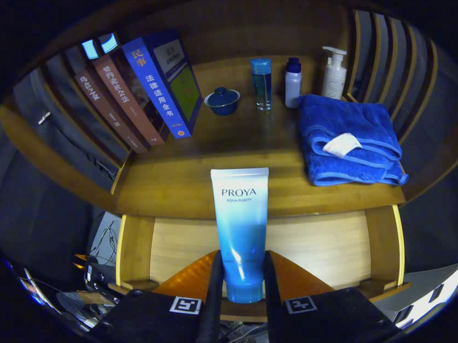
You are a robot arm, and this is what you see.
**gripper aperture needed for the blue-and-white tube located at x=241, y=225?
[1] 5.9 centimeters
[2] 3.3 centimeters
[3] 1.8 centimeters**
[2]

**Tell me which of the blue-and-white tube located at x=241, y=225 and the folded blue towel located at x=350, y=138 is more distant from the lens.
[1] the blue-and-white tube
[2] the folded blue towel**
[2]

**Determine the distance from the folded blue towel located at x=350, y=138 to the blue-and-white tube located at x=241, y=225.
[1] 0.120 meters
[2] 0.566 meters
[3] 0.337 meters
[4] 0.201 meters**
[4]

